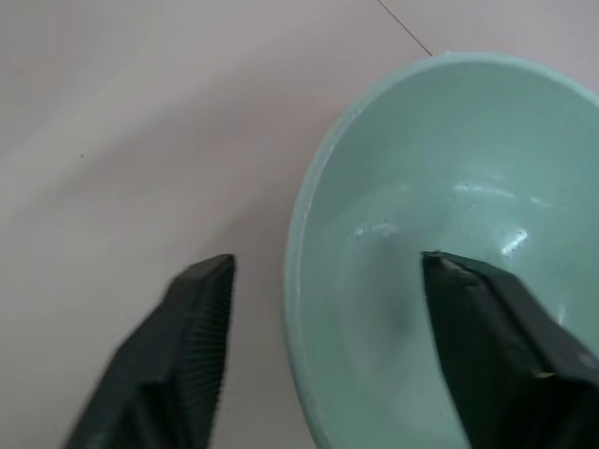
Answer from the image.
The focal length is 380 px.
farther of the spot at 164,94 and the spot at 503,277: the spot at 164,94
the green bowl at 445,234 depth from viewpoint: 13.2 cm
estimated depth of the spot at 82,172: 12.3 cm
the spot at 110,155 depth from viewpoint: 12.6 cm
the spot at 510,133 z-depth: 12.2 cm
